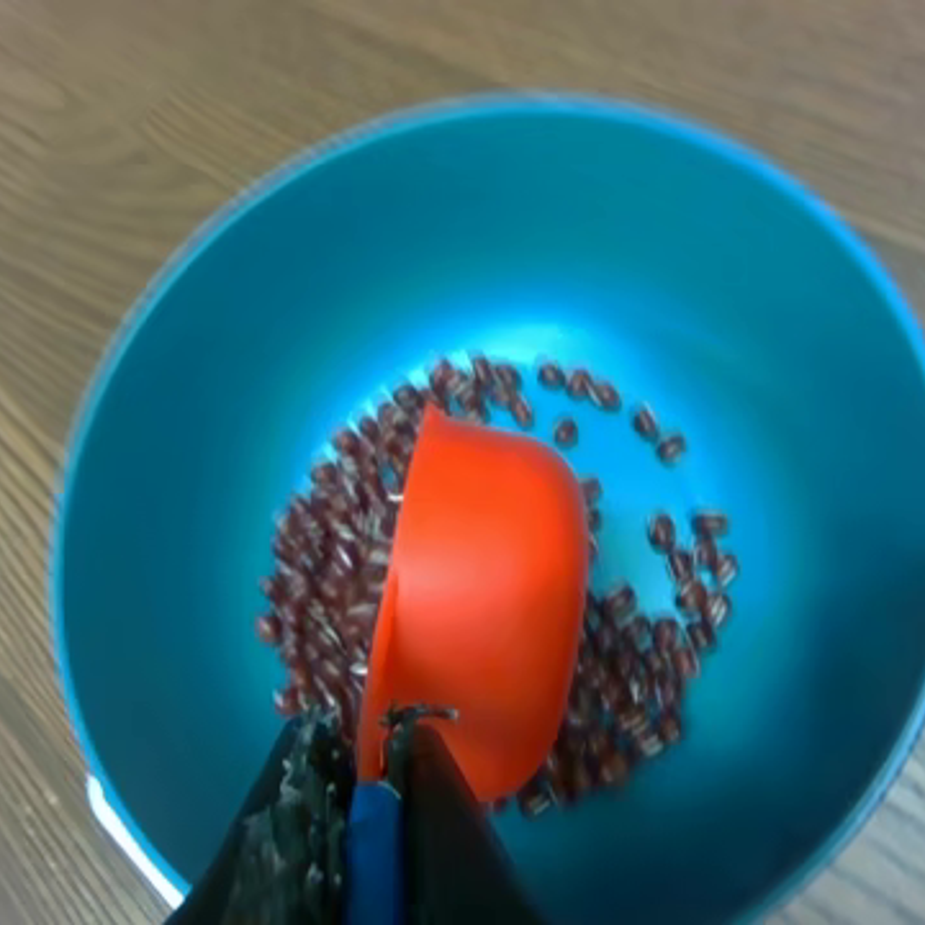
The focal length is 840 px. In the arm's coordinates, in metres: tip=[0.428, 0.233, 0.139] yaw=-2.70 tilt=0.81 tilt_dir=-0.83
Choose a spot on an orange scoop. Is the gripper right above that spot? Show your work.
Orange scoop: at (486, 563)
Spot straight below the gripper: (544, 757)
Gap right in the picture ≈ 0.009 m, ignoring height (the point only appears left of the landing spot because of the viewpoint)
Gap up in the picture ≈ 0.028 m
Picture right, in the arm's axes = (cos(yaw), sin(yaw)) = (cos(-2.70), sin(-2.70)) = (-0.904, -0.427)
Picture up, in the arm's axes = (-sin(yaw), cos(yaw)) = (0.427, -0.904)
Move = gap right × picture right + gap up × picture up = 0.009 × (-0.904, -0.427) + 0.028 × (0.427, -0.904) = (0.004, -0.029) m
New position = tip + move = (0.428, 0.233) + (0.004, -0.029) = (0.432, 0.204) m
Distance to move = √(0.004² + (-0.029)²) = 0.029 m
Lined up (within 0.02 m)? 0.029 ≥ 0.02, so no
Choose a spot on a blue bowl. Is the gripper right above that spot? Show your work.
Blue bowl: at (515, 227)
Spot straight below the gripper: (544, 757)
Gap right in the picture ≈ 0.009 m, ignoring height (the point only appears left of the landing spot because of the viewpoint)
Gap up in the picture ≈ 0.121 m
Picture right, in the arm's axes = (cos(yaw), sin(yaw)) = (cos(-2.70), sin(-2.70)) = (-0.904, -0.427)
Picture up, in the arm's axes = (-sin(yaw), cos(yaw)) = (0.427, -0.904)
Move = gap right × picture right + gap up × picture up = 0.009 × (-0.904, -0.427) + 0.121 × (0.427, -0.904) = (0.044, -0.113) m
New position = tip + move = (0.428, 0.233) + (0.044, -0.113) = (0.472, 0.120) m
Distance to move = √(0.044² + (-0.113)²) = 0.121 m
Lined up (within 0.02 m)? 0.121 ≥ 0.02, so no
